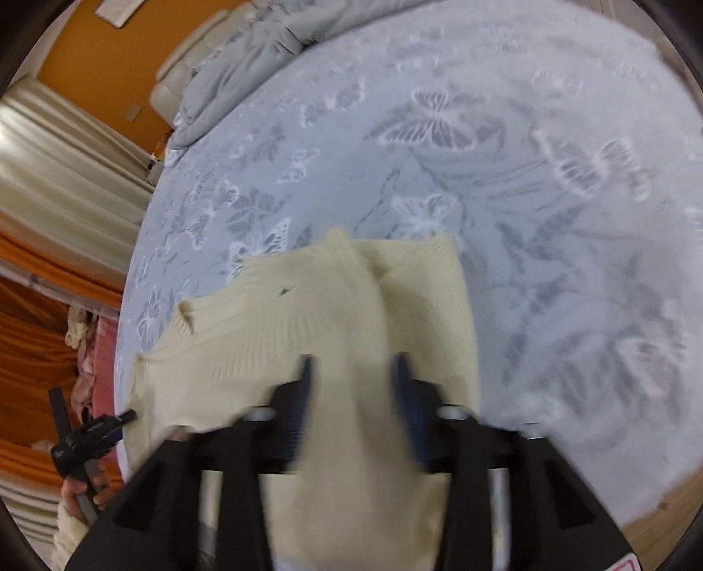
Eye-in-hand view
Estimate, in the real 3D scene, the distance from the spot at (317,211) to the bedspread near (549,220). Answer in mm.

215 millimetres.

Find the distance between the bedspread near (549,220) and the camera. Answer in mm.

152 millimetres.

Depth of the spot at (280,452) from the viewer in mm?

67 millimetres.

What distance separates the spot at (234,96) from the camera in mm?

683 millimetres.

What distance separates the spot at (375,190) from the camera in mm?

239 millimetres.

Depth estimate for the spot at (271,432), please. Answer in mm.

74 millimetres.

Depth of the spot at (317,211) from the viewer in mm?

268 millimetres.

